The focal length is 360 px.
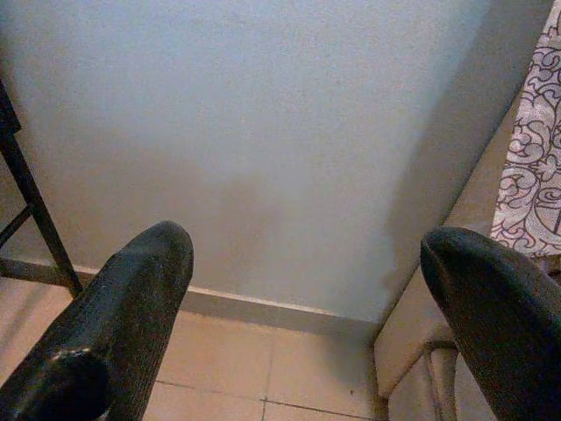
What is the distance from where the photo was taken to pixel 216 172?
0.611 m

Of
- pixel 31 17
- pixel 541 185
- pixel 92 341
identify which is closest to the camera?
pixel 92 341

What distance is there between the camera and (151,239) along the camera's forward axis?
88mm

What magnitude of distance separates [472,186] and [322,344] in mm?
549

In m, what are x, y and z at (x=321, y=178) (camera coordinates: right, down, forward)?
(0.067, -0.046, 0.592)

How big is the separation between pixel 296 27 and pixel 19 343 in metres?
0.846

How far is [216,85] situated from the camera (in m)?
0.513

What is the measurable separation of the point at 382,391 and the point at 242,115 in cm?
66.4

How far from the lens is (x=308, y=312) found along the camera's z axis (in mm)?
844

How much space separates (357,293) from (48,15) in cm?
72.7

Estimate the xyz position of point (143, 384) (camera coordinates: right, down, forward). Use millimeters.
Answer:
(-27, 35, 69)

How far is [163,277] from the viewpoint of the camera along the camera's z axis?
7.9 cm

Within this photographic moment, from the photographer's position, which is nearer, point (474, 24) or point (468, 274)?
point (468, 274)

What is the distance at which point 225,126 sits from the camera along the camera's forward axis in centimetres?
55.4

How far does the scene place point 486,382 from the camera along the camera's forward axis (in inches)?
3.07

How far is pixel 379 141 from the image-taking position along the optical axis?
53.7cm

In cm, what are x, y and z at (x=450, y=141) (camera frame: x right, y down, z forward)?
(24.9, -9.5, 52.1)

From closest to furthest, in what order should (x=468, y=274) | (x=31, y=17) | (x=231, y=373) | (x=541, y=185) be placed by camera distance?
(x=468, y=274), (x=541, y=185), (x=31, y=17), (x=231, y=373)

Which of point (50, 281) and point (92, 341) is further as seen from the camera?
point (50, 281)

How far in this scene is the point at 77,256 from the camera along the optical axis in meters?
0.817

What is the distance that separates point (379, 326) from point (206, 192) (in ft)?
1.710

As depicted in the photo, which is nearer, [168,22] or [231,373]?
[168,22]

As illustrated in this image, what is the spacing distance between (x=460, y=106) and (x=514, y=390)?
1.626 ft
